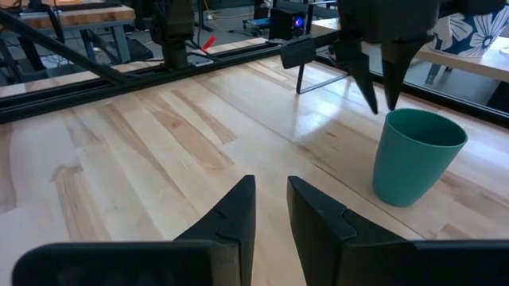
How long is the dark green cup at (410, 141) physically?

11.5 cm.

